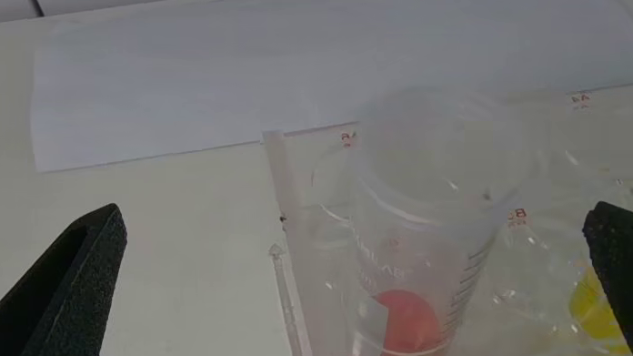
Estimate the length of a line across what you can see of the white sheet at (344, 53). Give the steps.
Physical span ≈ 30.8 cm
Opposite edges: (33, 98), (627, 13)
Apparent span = √((627 - 33)² + (98 - 13)²) = 600 px
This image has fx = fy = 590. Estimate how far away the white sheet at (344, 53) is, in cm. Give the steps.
Distance = focal length · physical span / apparent span = 590 · 30.8 / 600 = 30.3 cm
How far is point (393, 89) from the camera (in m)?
0.283
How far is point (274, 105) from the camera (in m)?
0.277
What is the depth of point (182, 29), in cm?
30.5
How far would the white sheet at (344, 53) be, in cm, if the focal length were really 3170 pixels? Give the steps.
Distance = focal length · physical span / apparent span = 3170 · 30.8 / 600 = 162.7 cm
